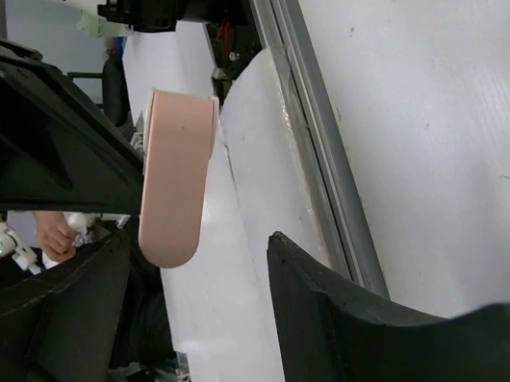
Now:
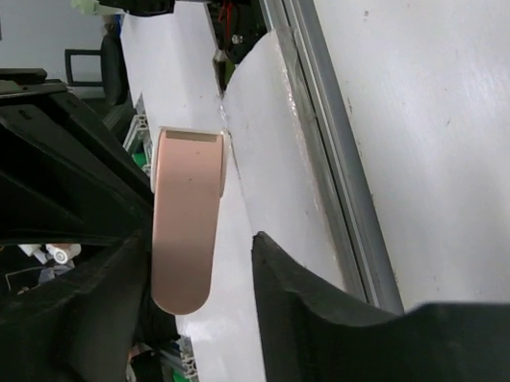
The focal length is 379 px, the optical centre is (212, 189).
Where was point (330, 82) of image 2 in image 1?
[320, 94]
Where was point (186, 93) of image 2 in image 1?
hidden
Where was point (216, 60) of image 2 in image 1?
[214, 77]
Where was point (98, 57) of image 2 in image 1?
[100, 80]
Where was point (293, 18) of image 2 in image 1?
[286, 36]
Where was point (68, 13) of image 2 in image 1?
[72, 39]
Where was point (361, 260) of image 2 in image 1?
[352, 262]
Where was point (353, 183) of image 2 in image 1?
[343, 188]
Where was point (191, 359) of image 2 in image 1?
[187, 375]
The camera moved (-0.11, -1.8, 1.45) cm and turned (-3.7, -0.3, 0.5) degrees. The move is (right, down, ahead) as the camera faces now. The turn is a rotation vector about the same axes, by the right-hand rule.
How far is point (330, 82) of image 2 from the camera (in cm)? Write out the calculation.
In image 1: (320, 94)
Lens distortion: small
Corrected for the turn = (320, 94) rotated by (3.7, 0.3, -0.5) degrees = (323, 66)
Disparity in y = 66 − 82 = -16 px
Pixels from centre = 66 − 189 = -123 px
Depth = (focal length × move down − pixels from centre × move ahead) / disparity = (379 × (-1.8) − (-123) × 1.45) / (-16) = (-682.2 − (-178.35)) / (-16) = -503.85 / (-16) = 31.5 cm
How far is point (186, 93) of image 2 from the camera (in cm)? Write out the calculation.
In image 1: hidden, so can't triangulate
Depth ≈ 61.6 cm
